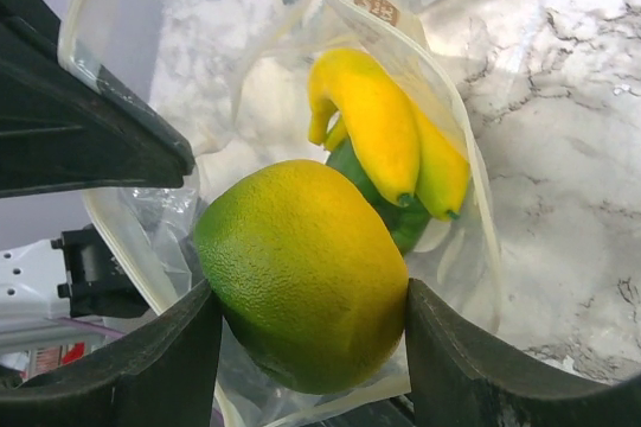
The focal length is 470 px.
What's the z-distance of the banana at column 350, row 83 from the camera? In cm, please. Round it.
25 cm.
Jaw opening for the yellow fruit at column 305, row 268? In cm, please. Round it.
5 cm.
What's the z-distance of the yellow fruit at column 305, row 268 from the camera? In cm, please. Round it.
12 cm.
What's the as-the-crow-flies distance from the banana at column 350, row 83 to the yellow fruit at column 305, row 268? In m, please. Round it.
0.15 m.
